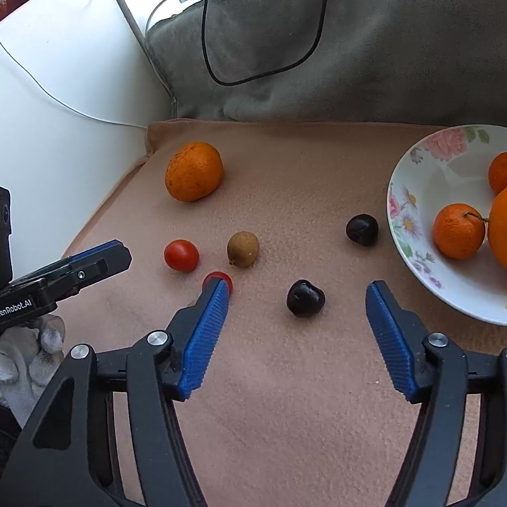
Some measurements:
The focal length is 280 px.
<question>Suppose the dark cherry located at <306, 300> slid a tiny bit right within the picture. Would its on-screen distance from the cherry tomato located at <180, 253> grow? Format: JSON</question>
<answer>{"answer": "yes"}</answer>
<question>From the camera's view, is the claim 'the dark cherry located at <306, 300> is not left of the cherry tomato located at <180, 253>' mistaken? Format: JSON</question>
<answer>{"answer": "no"}</answer>
